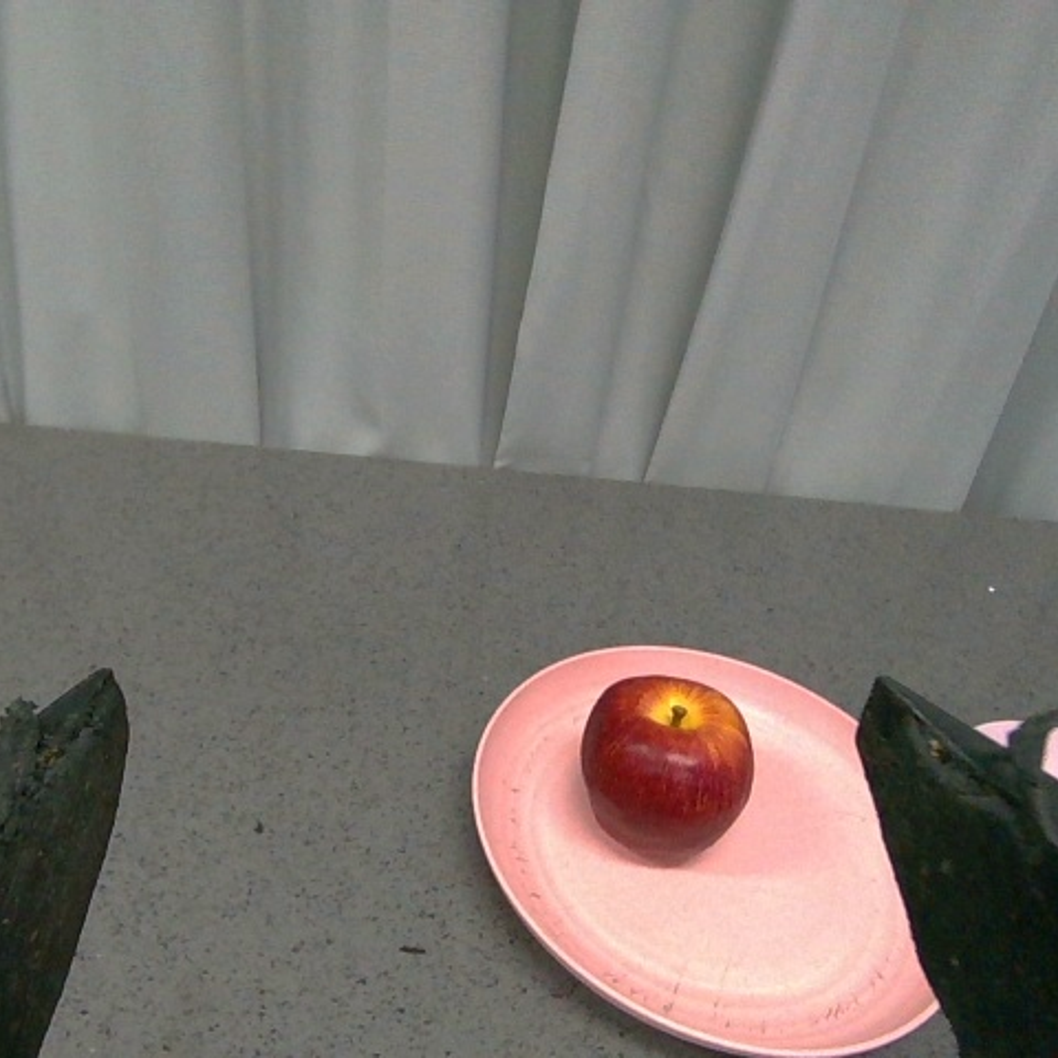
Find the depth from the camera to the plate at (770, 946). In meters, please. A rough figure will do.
Looking through the camera, the plate at (770, 946) is about 0.38 m away.
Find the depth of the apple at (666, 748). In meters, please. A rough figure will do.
Looking through the camera, the apple at (666, 748) is about 0.38 m away.
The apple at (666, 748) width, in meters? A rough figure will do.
The apple at (666, 748) has a width of 0.07 m.
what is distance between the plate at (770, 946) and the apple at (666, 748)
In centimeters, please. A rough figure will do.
distance from the plate at (770, 946) to the apple at (666, 748) is roughly 10 cm
